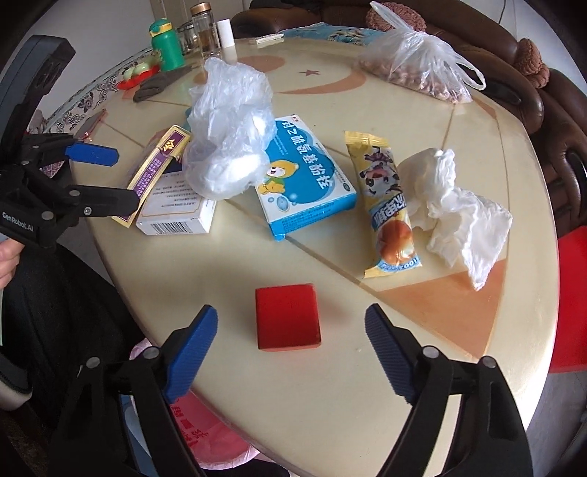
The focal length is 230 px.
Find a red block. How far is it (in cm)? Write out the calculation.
Location: (288, 323)
Endpoints: (256, 320), (317, 315)
Span in pixels = √((317 − 256)² + (320 − 315)²) = 61 px
Actual span ≈ 2.9 cm
Distance = focal length × actual span ÷ span in pixels = 230 × 2.9 ÷ 61 = 10.9 cm
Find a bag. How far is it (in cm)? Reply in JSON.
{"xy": [231, 120], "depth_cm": 12.1}
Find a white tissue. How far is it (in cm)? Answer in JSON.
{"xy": [471, 226], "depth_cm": 10.7}
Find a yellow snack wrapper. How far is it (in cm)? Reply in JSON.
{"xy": [371, 156], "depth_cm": 14.7}
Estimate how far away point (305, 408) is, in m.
0.105
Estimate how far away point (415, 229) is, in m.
0.151
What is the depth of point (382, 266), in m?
0.124
